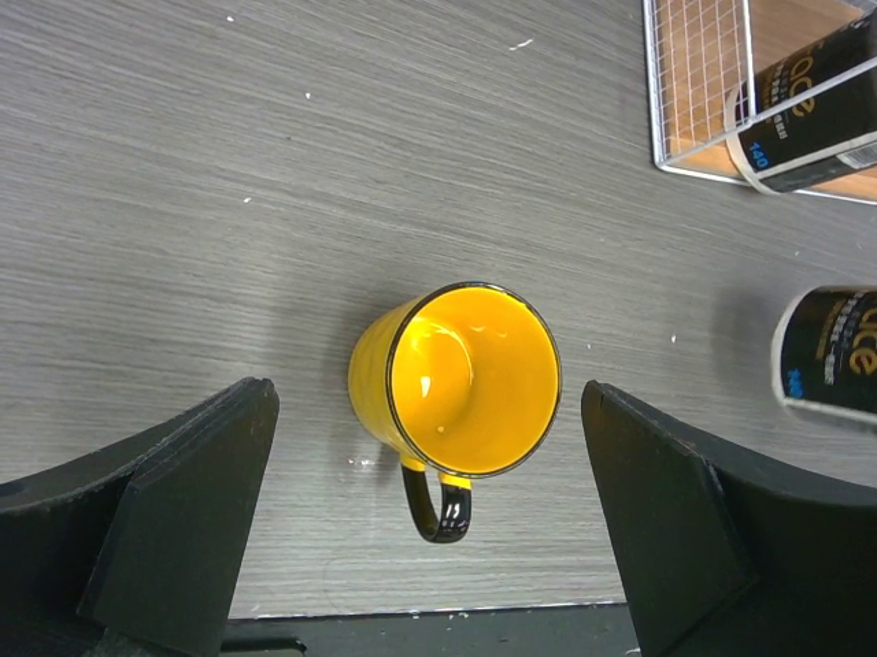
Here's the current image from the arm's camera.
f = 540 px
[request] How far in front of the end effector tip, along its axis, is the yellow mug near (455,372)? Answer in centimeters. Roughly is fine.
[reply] 10 cm
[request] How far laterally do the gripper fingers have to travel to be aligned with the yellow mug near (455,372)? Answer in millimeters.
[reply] 14 mm right
